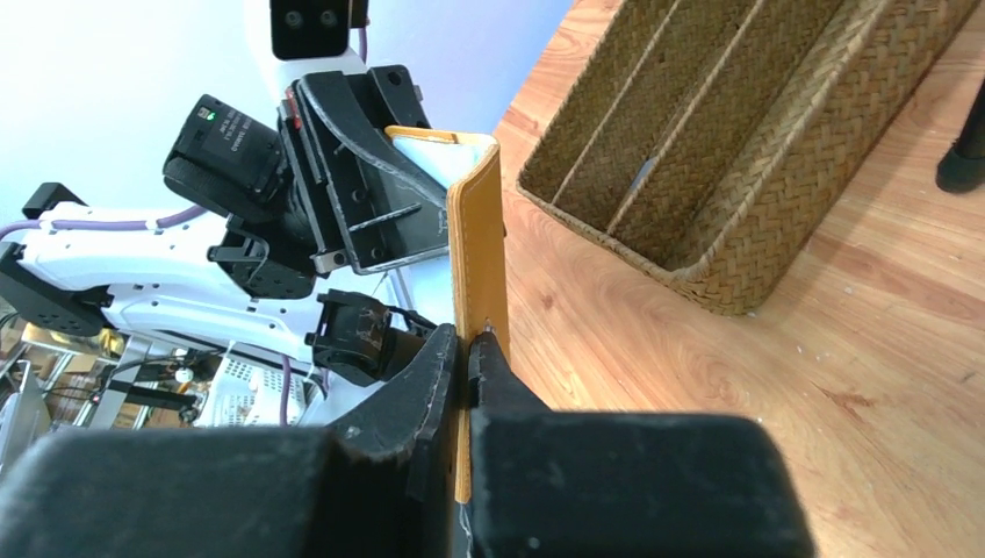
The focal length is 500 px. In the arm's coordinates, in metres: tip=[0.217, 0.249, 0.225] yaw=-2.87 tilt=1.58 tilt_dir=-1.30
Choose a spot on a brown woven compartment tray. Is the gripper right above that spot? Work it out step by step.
Brown woven compartment tray: at (764, 138)
Going straight down, the gripper lands at: (798, 482)
Offset right in the image ≈ 0.066 m (measured in the arm's xy plane; from this camera angle, the point appears left of the landing spot)
Offset up in the image ≈ 0.214 m
Image right, in the arm's axes = (cos(yaw), sin(yaw)) = (cos(-2.87), sin(-2.87)) = (-0.963, -0.268)
Image up, in the arm's axes = (-sin(yaw), cos(yaw)) = (0.268, -0.963)
Move = offset right × image right + offset up × image up = 0.066 × (-0.963, -0.268) + 0.214 × (0.268, -0.963) = (-0.006, -0.224) m
Target = tip + move = (0.217, 0.249) + (-0.006, -0.224) = (0.211, 0.025) m
Length of the move = √((-0.006)² + (-0.224)²) = 0.224 m
Lined up (within 0.02 m)? 0.224 ≥ 0.02, so no
